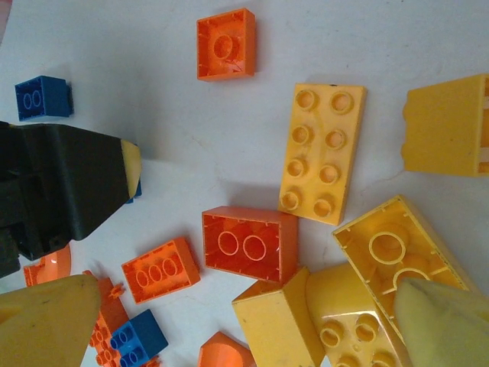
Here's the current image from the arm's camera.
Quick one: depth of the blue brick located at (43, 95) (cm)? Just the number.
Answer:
23.7
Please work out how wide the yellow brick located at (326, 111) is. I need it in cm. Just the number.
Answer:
3.1
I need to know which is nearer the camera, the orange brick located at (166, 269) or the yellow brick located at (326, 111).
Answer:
yellow brick
